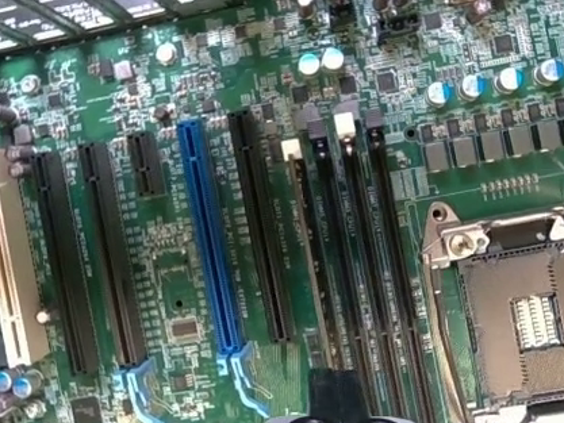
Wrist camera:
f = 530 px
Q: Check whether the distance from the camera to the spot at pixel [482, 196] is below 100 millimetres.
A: no
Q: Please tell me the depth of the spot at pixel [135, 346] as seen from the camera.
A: The camera is 211 millimetres from the spot at pixel [135, 346].
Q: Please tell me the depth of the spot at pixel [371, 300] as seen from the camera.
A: I'd estimate 205 millimetres.
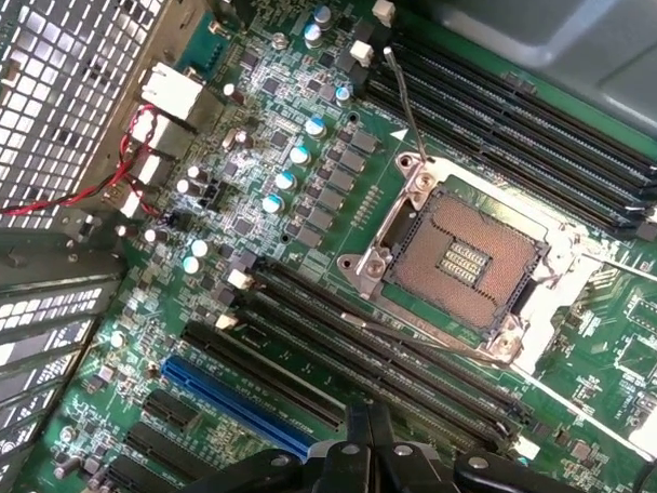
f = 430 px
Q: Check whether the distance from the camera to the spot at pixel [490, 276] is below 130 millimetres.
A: no
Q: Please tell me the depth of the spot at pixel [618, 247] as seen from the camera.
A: The camera is 194 millimetres from the spot at pixel [618, 247].
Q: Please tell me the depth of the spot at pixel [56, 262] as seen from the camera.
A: I'd estimate 184 millimetres.
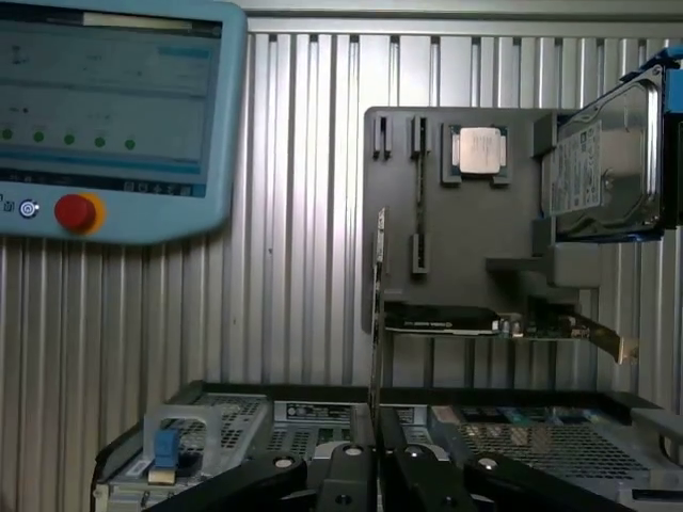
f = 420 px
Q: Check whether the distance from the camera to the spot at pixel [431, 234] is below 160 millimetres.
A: no
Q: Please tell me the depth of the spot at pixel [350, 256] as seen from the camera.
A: The camera is 410 millimetres from the spot at pixel [350, 256].
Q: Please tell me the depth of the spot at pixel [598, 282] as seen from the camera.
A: I'd estimate 261 millimetres.
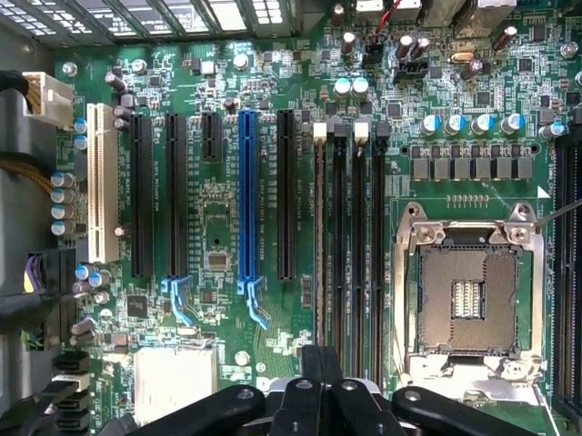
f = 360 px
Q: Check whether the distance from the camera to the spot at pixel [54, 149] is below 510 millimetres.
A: yes
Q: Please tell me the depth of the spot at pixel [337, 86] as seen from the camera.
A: The camera is 186 millimetres from the spot at pixel [337, 86].
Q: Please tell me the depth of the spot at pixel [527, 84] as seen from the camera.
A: I'd estimate 185 millimetres.
